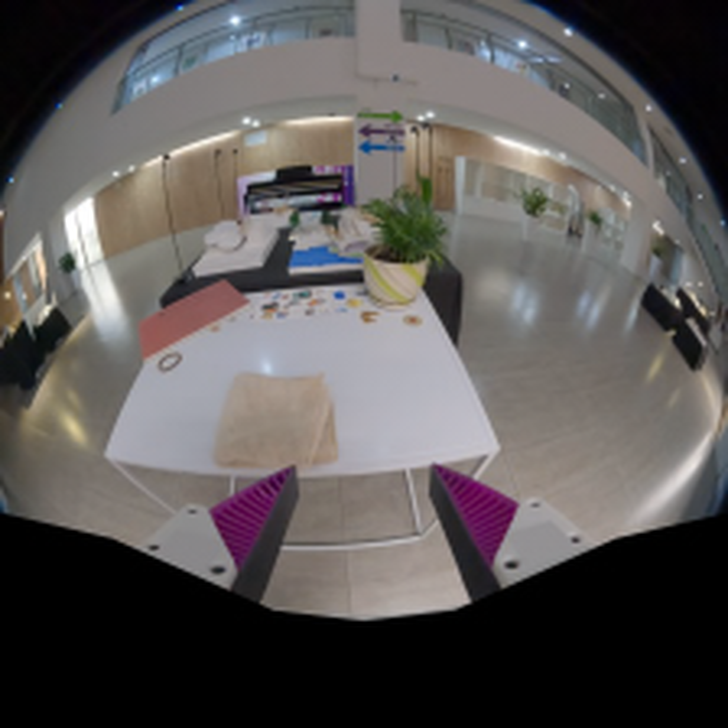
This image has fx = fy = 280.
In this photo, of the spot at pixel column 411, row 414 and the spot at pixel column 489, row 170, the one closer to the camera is the spot at pixel column 411, row 414.
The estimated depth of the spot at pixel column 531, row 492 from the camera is 1.129 metres.
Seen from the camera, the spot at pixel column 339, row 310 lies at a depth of 0.771 metres.
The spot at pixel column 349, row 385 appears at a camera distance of 0.569 metres.
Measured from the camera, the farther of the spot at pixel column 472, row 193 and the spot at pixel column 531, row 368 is the spot at pixel column 472, row 193.
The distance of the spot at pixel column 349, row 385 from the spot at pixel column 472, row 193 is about 6.173 metres.
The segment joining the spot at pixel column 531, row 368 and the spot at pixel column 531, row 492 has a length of 0.971 metres.
